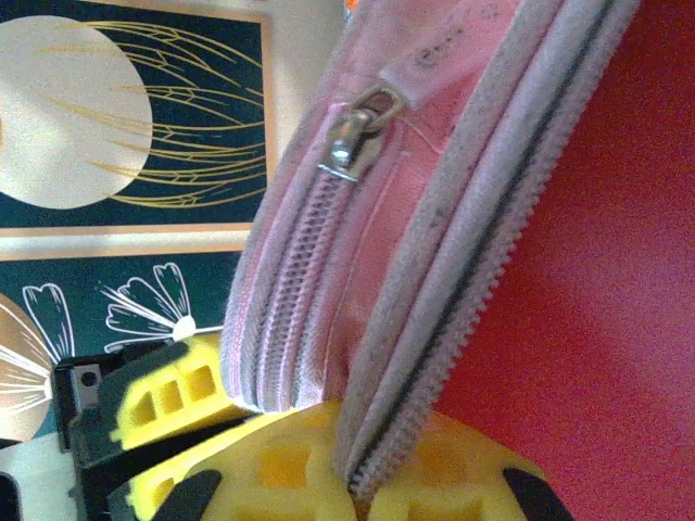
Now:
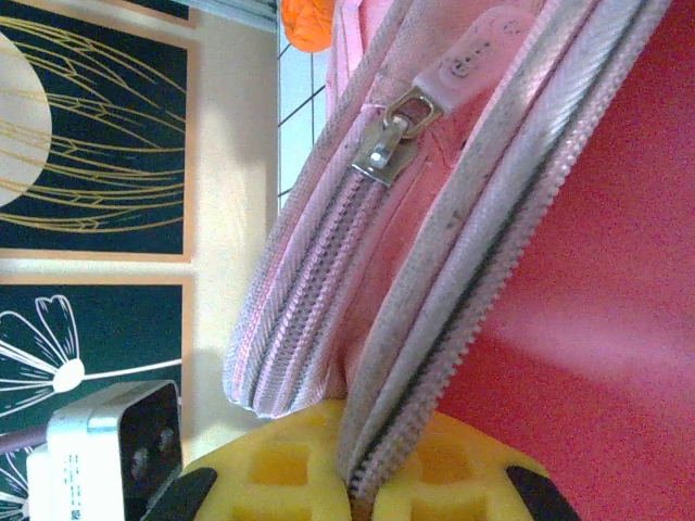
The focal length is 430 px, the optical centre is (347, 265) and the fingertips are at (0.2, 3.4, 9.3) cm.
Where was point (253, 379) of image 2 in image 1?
[251, 383]
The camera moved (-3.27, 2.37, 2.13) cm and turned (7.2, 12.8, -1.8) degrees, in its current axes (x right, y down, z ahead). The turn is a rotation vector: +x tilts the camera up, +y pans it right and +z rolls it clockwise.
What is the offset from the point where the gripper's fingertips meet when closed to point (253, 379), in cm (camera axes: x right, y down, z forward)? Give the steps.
Same point in image 1: (251, 383)
Lens distortion: small
With the camera's turn undone = (251, 383) rotated by (-7.2, -12.8, 1.8) degrees = (130, 451)
Shift in x = 130 − 253 = -123 px
Pixels from centre = 130 − 347 = -217 px
Depth = (focal length × move right − pixels from centre × move ahead) / shift = (430 × (-3.27) − (-217) × 2.13) / (-123) = (-1406.1 − (-462.21)) / (-123) = -943.89 / (-123) = 7.7 cm
Right of the camera = (x − centre x) × depth / focal length = (253 − 347) × 7.7 / 430 = -1.7 cm
Down from the camera = (y − centre y) × depth / focal length = (379 − 265) × 7.7 / 430 = 2.0 cm
From the fingertips = (right, down, depth) − fingertips = (-1.7, 2.0, 7.7) − (0.2, 3.4, 9.3) = (-1.9, -1.4, -1.6) cm
If I closed now, would that point be between the fingertips? no
